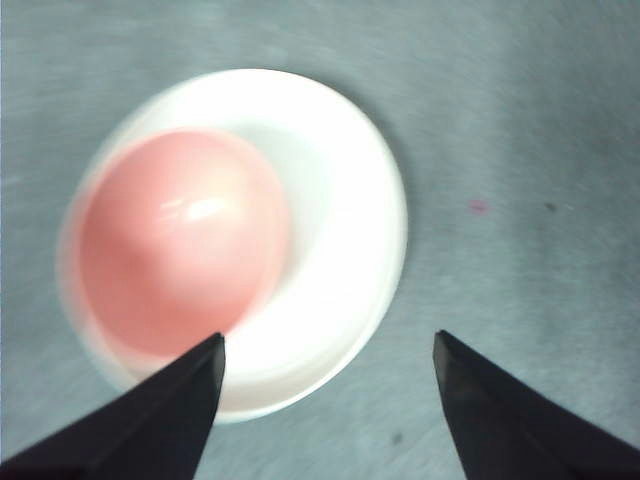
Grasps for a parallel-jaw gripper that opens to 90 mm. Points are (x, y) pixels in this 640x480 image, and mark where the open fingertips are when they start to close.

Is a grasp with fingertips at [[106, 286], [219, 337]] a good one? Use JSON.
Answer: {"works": false, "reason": "finger_hits_object"}

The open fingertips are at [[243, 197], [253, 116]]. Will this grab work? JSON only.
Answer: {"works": true}

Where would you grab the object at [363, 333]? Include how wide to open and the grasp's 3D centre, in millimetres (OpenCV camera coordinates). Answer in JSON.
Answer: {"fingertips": [[134, 361], [232, 253]], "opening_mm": 86, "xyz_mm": [-86, 41, 271]}

